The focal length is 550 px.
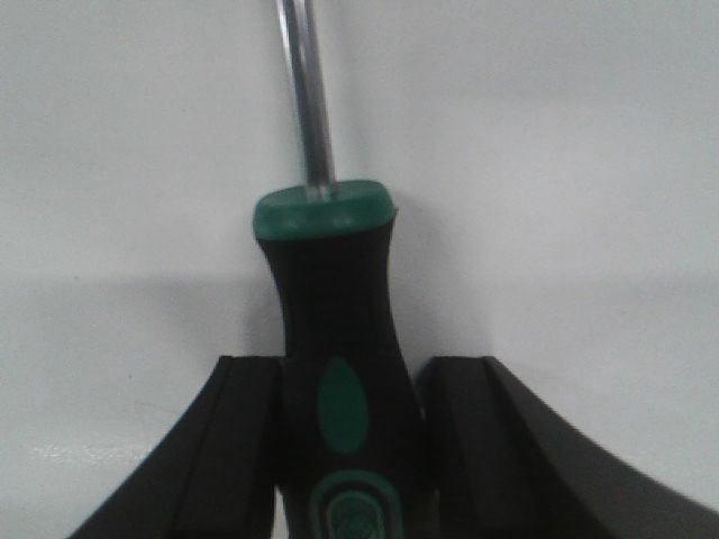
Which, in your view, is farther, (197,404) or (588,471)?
(197,404)

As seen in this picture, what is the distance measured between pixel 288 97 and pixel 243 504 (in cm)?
7.1

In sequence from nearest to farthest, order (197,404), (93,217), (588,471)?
1. (588,471)
2. (197,404)
3. (93,217)

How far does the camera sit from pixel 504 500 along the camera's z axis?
0.075 meters

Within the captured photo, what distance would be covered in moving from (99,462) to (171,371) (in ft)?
0.091

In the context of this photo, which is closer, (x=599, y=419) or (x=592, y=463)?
(x=592, y=463)

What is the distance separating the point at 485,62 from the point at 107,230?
8.3 centimetres

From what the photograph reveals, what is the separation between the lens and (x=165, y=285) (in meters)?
0.120

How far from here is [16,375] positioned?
0.122 metres

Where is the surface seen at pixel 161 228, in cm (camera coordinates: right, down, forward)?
(-4.1, -0.5, 11.6)

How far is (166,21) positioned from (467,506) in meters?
0.098

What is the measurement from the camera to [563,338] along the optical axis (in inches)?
4.70

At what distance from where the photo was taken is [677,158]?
0.362ft

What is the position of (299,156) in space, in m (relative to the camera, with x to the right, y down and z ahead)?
(-0.012, -0.019, 0.109)

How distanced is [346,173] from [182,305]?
4.6 centimetres

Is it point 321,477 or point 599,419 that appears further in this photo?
point 599,419

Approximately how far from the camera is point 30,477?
12.8 cm

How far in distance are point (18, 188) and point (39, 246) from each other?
0.012m

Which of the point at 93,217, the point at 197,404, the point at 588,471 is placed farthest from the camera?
the point at 93,217

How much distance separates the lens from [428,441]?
0.103m

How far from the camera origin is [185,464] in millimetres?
76

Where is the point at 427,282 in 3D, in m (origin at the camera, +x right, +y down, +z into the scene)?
(0.015, 0.006, 0.118)

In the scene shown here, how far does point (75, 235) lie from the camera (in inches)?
4.56
